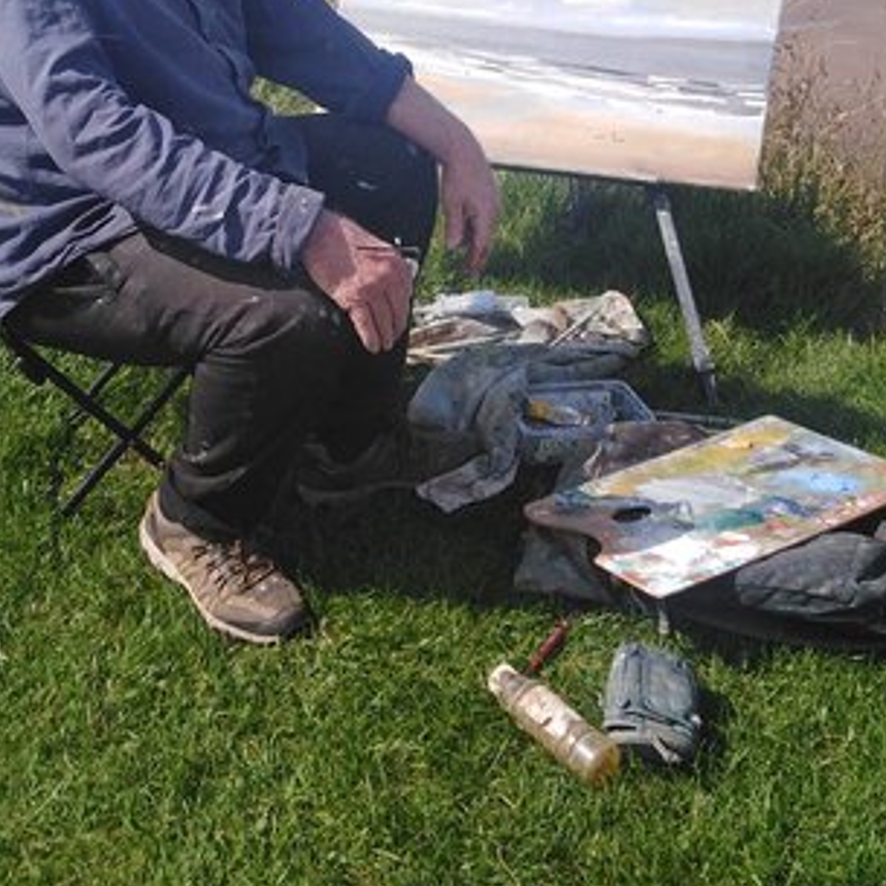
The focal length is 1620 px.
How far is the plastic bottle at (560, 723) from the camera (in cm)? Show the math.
Endpoints: (491, 670), (612, 775)
True size ~ 28.1 cm
Size in the image = sqrt((612 - 491)**2 + (775 - 670)**2) = 160 px
Distance = focal length * true size / size in the image = 1620 * 28.1 / 160 = 284.5 cm
